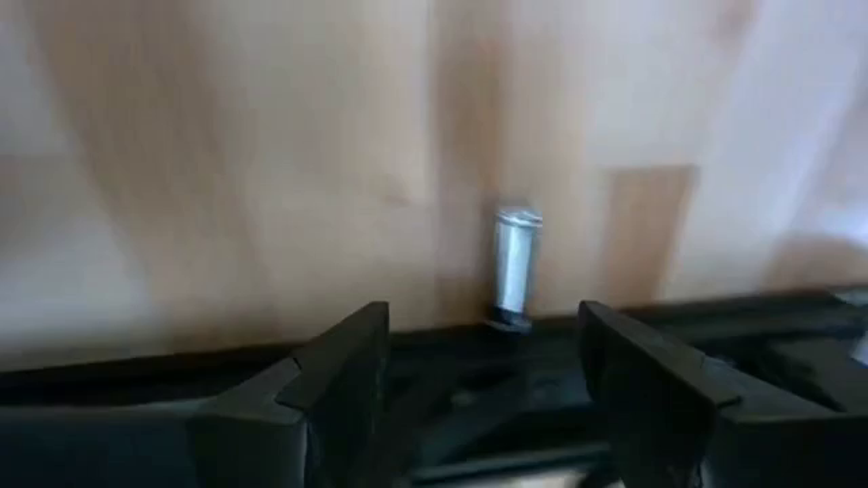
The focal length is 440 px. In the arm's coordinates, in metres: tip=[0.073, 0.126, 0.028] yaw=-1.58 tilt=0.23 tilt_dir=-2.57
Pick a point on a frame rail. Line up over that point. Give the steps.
Frame rail: at (448, 355)
Going straight down, the gripper lands at: (456, 241)
Gap right in the image ≈ -0.004 m
Gap up in the image ≈ -0.036 m
Image right, in the arm's axes = (cos(yaw), sin(yaw)) = (cos(-1.58), sin(-1.58)) = (-0.009, -1.000)
Image up, in the arm's axes = (-sin(yaw), cos(yaw)) = (1.000, -0.009)
Move = gap right · image right + gap up · image up = -0.004 · (-0.009, -1.000) + (-0.036) · (1.000, -0.009) = (-0.036, 0.004) m
Goal = tip + move = (0.073, 0.126) + (-0.036, 0.004) = (0.037, 0.130) m
Distance to move = √((-0.036)² + 0.004²) = 0.036 m
Lined up before moving (within 0.02 m)? 0.036 ≥ 0.02, so no
